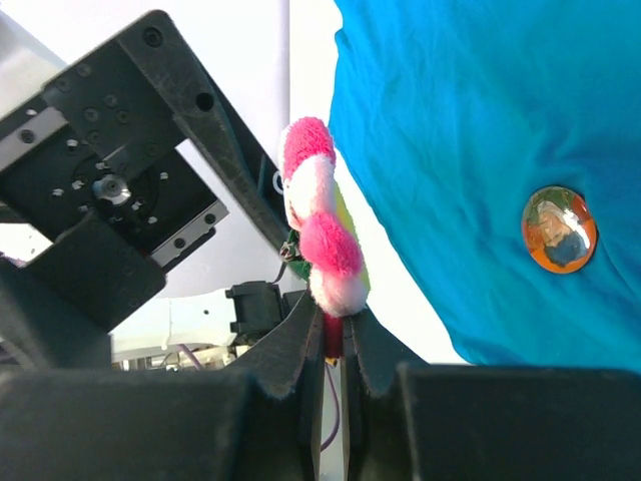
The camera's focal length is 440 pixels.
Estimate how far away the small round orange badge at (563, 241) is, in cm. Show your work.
Actual size ≈ 4.3 cm
Opposite edges: (540, 191), (577, 269)
Size in pixels = √((577 - 540)² + (269 - 191)²) = 86 px
Depth = focal length · actual size / size in pixels = 440 · 4.3 / 86 = 22.0 cm
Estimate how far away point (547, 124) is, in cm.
21.3
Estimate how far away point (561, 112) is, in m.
0.205
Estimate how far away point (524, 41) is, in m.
0.223
